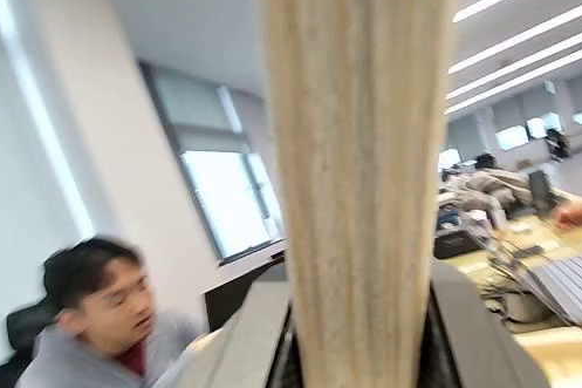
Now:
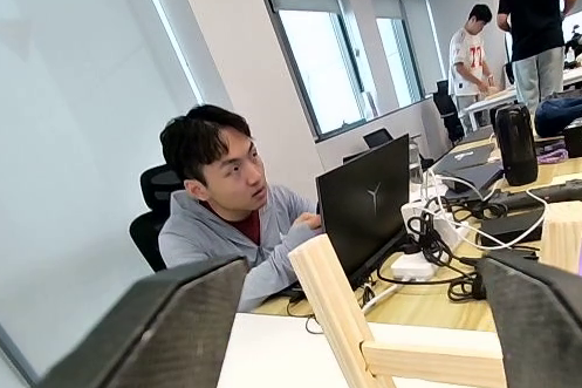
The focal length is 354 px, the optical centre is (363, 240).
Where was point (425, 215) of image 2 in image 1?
hidden
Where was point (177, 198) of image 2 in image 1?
[49, 332]
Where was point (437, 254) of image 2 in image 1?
hidden
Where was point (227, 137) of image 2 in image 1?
[116, 267]
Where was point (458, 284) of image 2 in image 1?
hidden
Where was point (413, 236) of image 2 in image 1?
hidden
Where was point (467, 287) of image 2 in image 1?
hidden
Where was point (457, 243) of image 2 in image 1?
hidden
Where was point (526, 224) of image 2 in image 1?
hidden
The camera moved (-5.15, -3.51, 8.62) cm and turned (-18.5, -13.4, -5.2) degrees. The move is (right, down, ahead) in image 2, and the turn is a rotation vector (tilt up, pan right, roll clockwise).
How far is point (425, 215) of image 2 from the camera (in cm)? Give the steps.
Match in image 1: hidden, so can't triangulate
Depth ≈ 69.7 cm
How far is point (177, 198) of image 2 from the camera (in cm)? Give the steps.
Match in image 1: (49, 332)
Lens distortion: small
With the camera's turn undone = (49, 332) rotated by (18.5, 13.4, 5.2) degrees = (176, 190)
Shift in y = 190 − 198 = -8 px, too small to triangulate
Depth ≈ 95.8 cm
